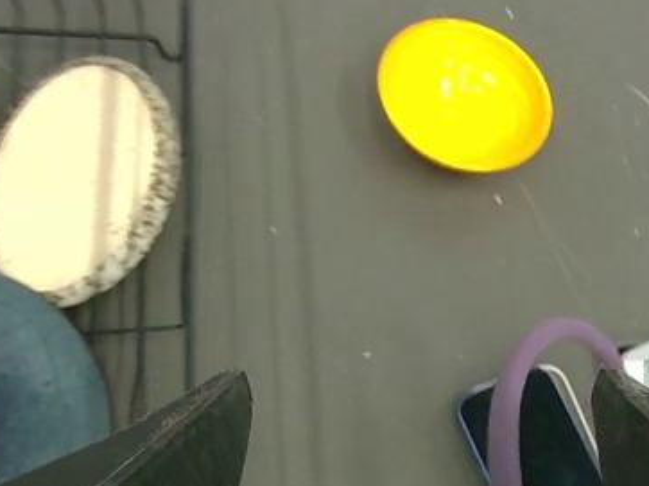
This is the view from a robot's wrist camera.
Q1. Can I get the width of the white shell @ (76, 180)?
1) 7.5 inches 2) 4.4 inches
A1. 2

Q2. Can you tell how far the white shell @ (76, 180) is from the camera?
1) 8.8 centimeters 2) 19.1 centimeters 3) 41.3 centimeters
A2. 3

